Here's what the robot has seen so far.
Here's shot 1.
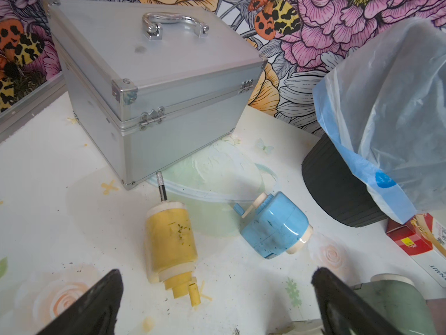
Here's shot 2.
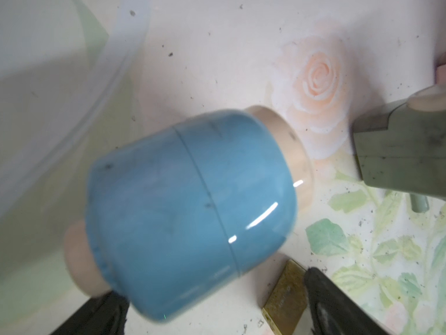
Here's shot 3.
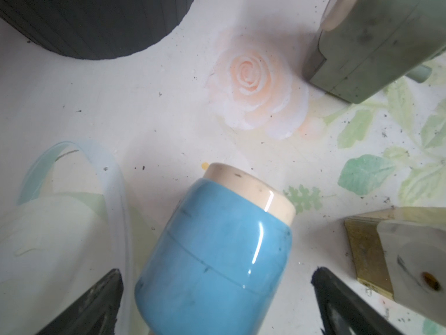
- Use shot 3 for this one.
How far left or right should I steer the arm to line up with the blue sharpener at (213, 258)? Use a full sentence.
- Measured left/right from the fingertips, the blue sharpener at (213, 258) sits 0.3cm left.
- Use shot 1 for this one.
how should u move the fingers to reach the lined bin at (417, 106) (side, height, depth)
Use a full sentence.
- The move that takes the tool tip to the lined bin at (417, 106), in its own frame, is 23.4cm right, 4.5cm up and 17.8cm forward.
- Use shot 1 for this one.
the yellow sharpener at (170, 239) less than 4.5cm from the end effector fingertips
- no
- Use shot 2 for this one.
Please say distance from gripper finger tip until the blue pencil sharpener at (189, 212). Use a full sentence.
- The blue pencil sharpener at (189, 212) sits 5.8cm from the gripper's fingertips.
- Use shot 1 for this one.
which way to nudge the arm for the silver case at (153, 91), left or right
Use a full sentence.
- To center on the silver case at (153, 91), the arm must translate left.
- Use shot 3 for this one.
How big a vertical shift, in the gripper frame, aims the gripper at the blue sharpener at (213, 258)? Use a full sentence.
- In the tool frame, the up-or-down offset from the tool line to the blue sharpener at (213, 258) is 2.8cm up.
